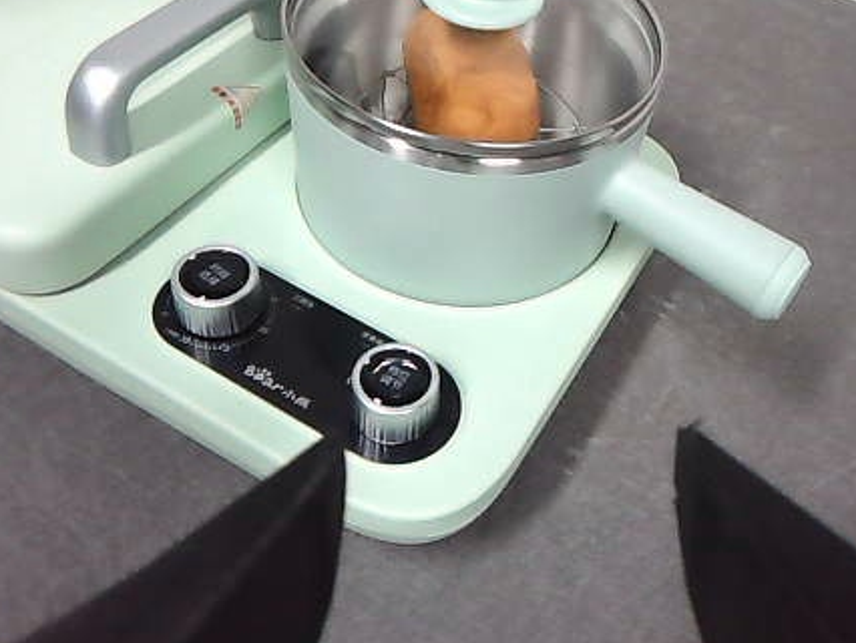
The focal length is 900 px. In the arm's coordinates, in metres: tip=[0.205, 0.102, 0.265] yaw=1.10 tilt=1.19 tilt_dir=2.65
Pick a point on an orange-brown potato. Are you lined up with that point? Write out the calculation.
Orange-brown potato: at (473, 81)
Spot straight below the gripper: below the picture
Error right in the picture ≈ -0.009 m
Error up in the picture ≈ 0.243 m
Picture right, in the arm's axes = (cos(yaw), sin(yaw)) = (cos(1.10), sin(1.10)) = (0.454, 0.891)
Picture up, in the arm's axes = (-sin(yaw), cos(yaw)) = (-0.891, 0.454)
Move = error right × picture right + error up × picture up = -0.009 × (0.454, 0.891) + 0.243 × (-0.891, 0.454) = (-0.221, 0.102) m
Goal = tip + move = (0.205, 0.102) + (-0.221, 0.102) = (-0.016, 0.204) m
Distance to move = √((-0.221)² + 0.102²) = 0.243 m
Lined up (within 0.02 m)? 0.243 ≥ 0.02, so no
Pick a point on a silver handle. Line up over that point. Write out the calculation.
Silver handle: at (119, 65)
Spot straight below the gripper: below the picture
Error right in the picture ≈ -0.148 m
Error up in the picture ≈ 0.238 m
Picture right, in the arm's axes = (cos(yaw), sin(yaw)) = (cos(1.10), sin(1.10)) = (0.454, 0.891)
Picture up, in the arm's axes = (-sin(yaw), cos(yaw)) = (-0.891, 0.454)
Move = error right × picture right + error up × picture up = -0.148 × (0.454, 0.891) + 0.238 × (-0.891, 0.454) = (-0.279, -0.024) m
Goal = tip + move = (0.205, 0.102) + (-0.279, -0.024) = (-0.074, 0.078) m
Distance to move = √((-0.279)² + (-0.024)²) = 0.280 m
Lined up to begin with (within 0.02 m)? 0.280 ≥ 0.02, so no
